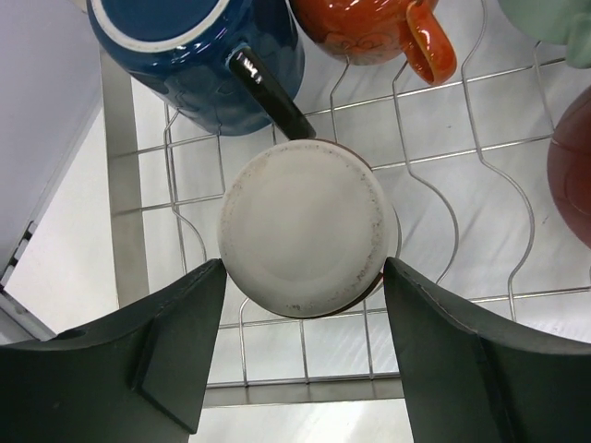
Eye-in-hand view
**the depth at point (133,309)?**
9.2 centimetres.

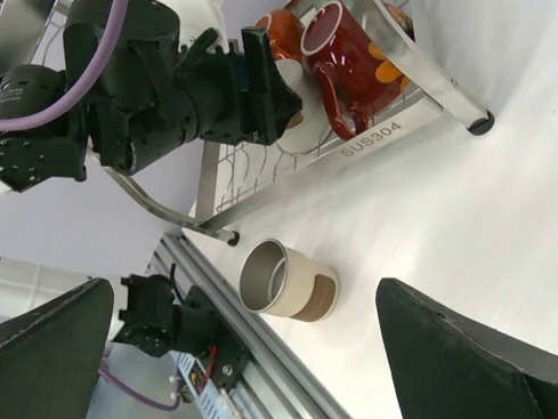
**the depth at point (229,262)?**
66.7 centimetres.

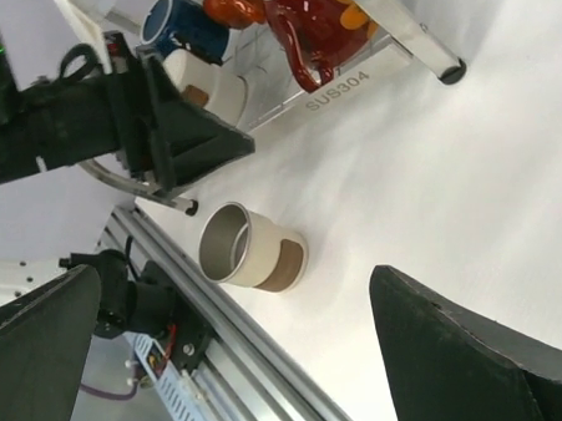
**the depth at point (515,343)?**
9.1 centimetres.

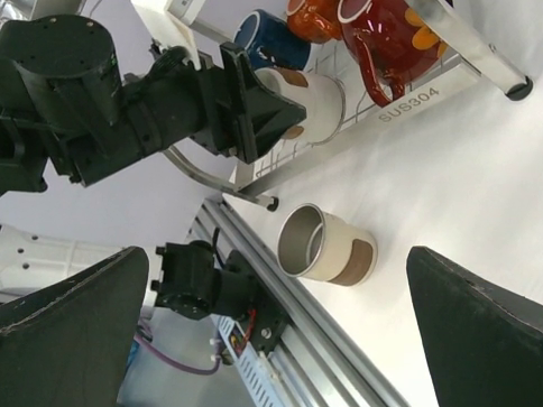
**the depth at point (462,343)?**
10.4 centimetres.

